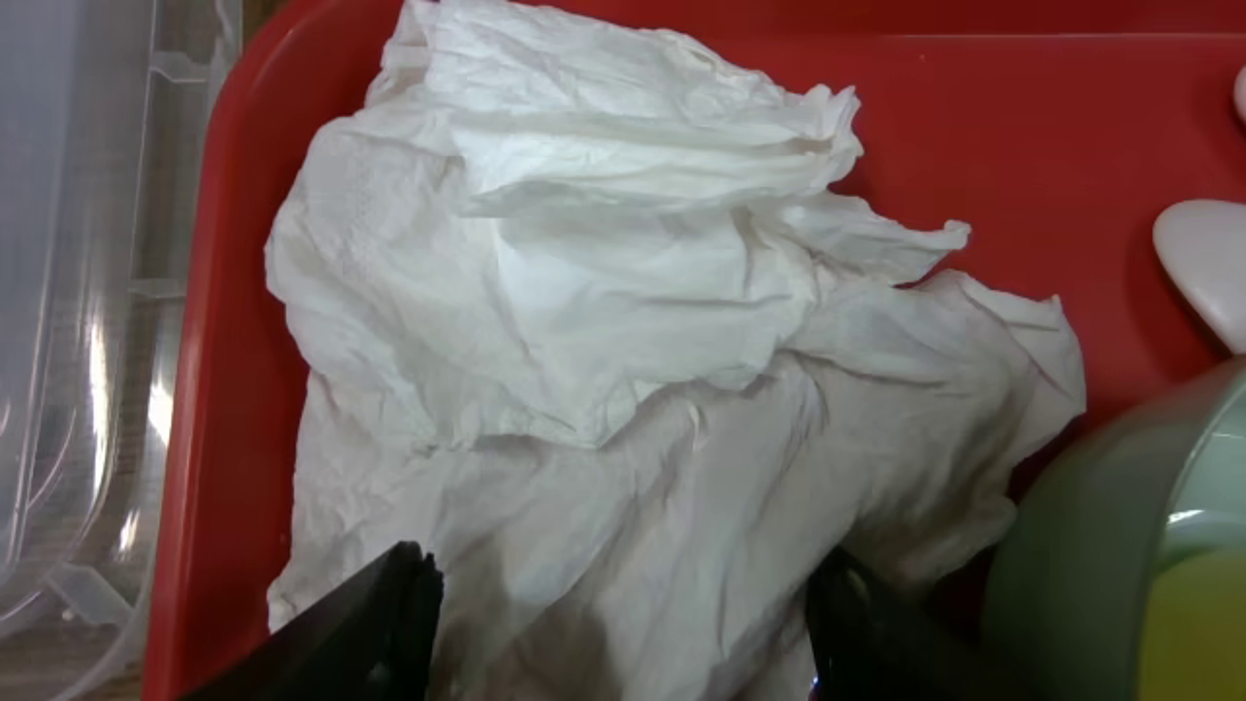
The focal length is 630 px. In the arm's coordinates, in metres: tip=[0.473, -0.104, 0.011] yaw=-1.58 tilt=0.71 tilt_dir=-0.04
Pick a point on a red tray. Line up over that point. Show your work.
Red tray: at (1044, 123)
Going straight down, the gripper lands at: (617, 575)
Gap right in the image ≈ 0.092 m
Gap up in the image ≈ 0.093 m
Image right, in the arm's axes = (cos(yaw), sin(yaw)) = (cos(-1.58), sin(-1.58)) = (-0.009, -1.000)
Image up, in the arm's axes = (-sin(yaw), cos(yaw)) = (1.000, -0.009)
Move = gap right × image right + gap up × image up = 0.092 × (-0.009, -1.000) + 0.093 × (1.000, -0.009) = (0.092, -0.093) m
New position = tip + move = (0.473, -0.104) + (0.092, -0.093) = (0.565, -0.197) m
Distance to move = √(0.092² + (-0.093)²) = 0.131 m
Lined up to begin with (within 0.02 m)? 0.131 ≥ 0.02, so no
